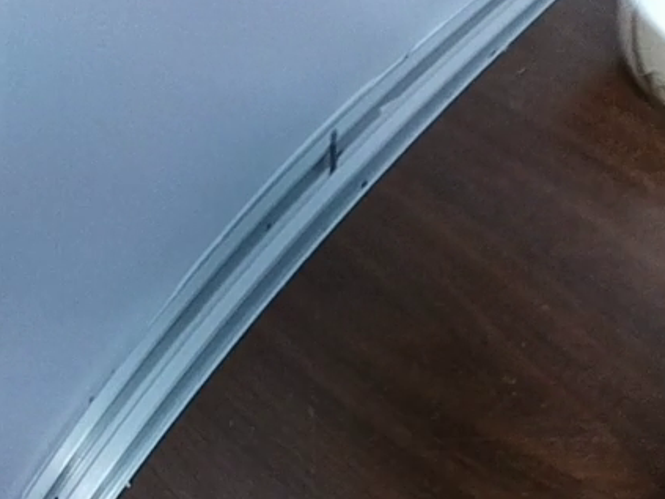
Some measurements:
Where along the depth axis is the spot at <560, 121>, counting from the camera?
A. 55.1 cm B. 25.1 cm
B. 25.1 cm

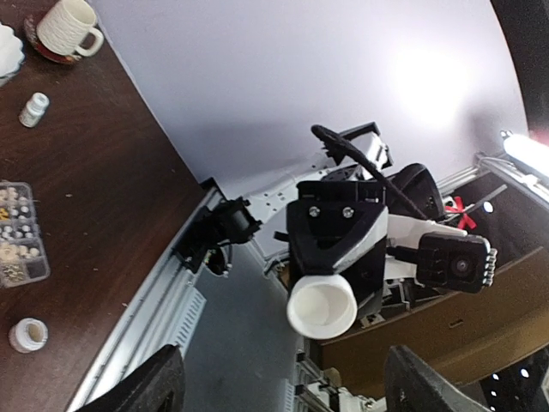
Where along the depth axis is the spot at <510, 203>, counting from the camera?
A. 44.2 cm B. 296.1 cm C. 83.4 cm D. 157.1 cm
B. 296.1 cm

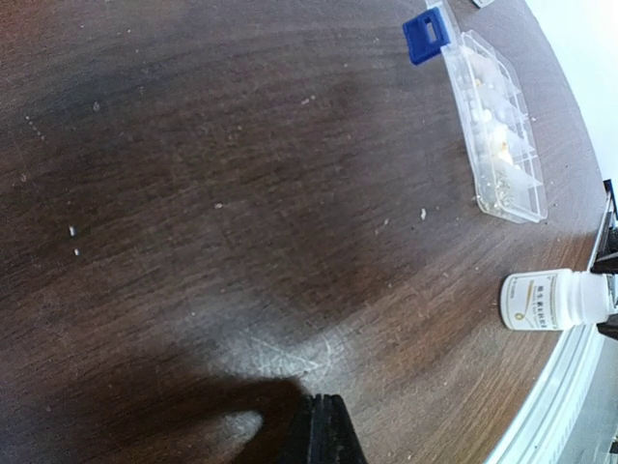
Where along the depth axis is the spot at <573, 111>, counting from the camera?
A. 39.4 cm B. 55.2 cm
A. 39.4 cm

